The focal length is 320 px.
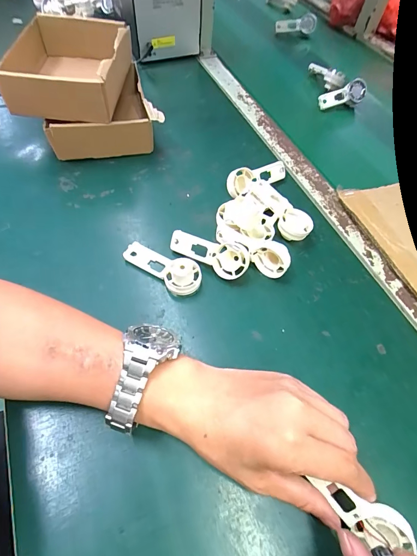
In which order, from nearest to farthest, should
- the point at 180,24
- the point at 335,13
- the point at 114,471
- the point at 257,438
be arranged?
1. the point at 257,438
2. the point at 114,471
3. the point at 180,24
4. the point at 335,13

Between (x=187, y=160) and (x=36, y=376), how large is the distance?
0.359 m

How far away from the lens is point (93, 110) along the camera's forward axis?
15.82 inches

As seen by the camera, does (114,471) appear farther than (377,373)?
No

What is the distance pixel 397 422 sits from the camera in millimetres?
290

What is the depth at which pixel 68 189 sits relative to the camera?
16.93 inches

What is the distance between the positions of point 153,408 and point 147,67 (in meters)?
0.639

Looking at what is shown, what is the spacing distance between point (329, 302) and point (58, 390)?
0.278 m

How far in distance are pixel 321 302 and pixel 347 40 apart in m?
0.847

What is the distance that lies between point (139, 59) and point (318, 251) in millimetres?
516

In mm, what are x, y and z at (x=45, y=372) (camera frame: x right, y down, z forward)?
(-125, 72, 247)

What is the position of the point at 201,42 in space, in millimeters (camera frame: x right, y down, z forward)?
(-14, -470, 643)

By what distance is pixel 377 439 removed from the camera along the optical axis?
281 mm

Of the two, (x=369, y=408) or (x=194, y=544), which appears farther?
(x=369, y=408)

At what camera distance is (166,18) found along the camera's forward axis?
593 mm

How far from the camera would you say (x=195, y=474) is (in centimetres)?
25.7

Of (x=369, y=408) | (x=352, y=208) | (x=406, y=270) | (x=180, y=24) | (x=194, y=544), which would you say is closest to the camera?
(x=194, y=544)

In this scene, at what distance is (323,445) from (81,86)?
0.436 meters

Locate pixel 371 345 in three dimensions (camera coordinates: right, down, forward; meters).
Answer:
(0.167, 0.069, 0.329)

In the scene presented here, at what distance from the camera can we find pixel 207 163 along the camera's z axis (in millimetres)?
480

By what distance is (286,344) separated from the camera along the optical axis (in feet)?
1.058

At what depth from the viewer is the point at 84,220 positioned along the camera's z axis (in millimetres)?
399

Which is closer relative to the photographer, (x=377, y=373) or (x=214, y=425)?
(x=214, y=425)
